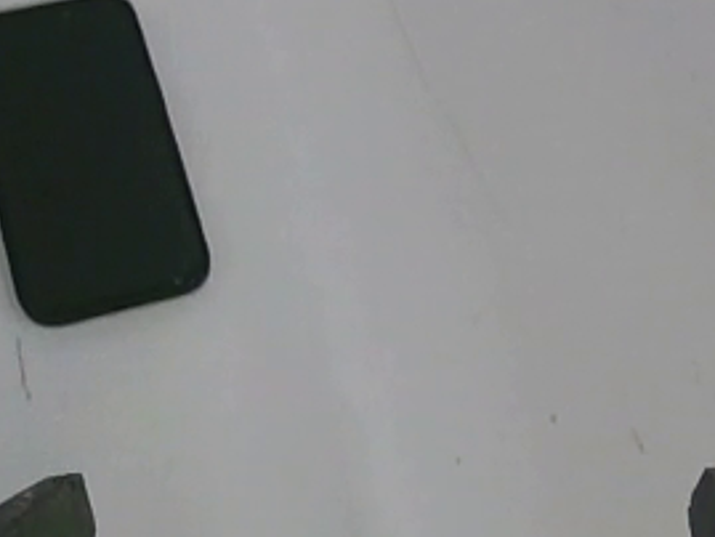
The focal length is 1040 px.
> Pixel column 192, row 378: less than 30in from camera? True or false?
True.
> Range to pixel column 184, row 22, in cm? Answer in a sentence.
In this image, the depth of pixel column 184, row 22 is roughly 48.2cm.
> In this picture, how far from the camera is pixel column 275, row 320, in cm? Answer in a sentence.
From the viewpoint of this photo, pixel column 275, row 320 is 41.2cm away.
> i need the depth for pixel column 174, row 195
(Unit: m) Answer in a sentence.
The distance between the lens and pixel column 174, row 195 is 0.426m.
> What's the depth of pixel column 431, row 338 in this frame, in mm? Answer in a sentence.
The depth of pixel column 431, row 338 is 414mm.
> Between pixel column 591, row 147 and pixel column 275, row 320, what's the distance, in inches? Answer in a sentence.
Measured in 3D, the distance from pixel column 591, row 147 to pixel column 275, row 320 is 6.5in.
